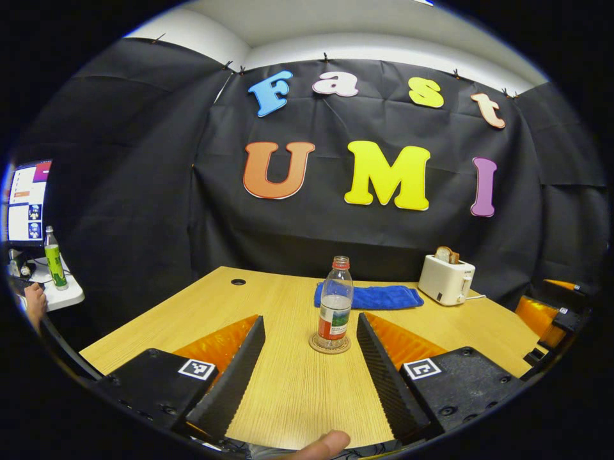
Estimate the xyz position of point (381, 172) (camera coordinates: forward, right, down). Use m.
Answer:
(0.695, 0.277, -0.248)

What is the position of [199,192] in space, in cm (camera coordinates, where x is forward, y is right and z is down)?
(77.2, -46.2, -18.3)

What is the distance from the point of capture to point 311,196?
736 mm

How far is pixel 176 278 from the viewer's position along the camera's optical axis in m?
0.712

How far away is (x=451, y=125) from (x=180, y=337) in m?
1.248

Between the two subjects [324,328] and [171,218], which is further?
[171,218]

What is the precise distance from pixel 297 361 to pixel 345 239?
0.508m

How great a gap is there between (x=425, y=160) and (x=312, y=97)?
1.922ft

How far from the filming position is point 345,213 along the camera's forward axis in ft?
2.366

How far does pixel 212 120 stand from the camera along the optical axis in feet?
2.506

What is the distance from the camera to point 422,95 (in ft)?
2.058

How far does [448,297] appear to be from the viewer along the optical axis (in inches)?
19.30

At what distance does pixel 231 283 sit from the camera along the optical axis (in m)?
0.618

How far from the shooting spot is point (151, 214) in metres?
0.612

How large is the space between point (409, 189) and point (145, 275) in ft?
3.614

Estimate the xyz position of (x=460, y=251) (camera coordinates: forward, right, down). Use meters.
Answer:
(0.659, 0.636, 0.099)

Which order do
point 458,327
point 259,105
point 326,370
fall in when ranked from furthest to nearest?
point 259,105, point 458,327, point 326,370

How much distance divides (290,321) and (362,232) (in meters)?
0.439

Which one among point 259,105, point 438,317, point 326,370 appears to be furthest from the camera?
point 259,105

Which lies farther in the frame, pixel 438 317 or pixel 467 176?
pixel 467 176

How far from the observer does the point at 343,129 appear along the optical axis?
0.708m

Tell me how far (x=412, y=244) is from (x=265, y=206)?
583 mm
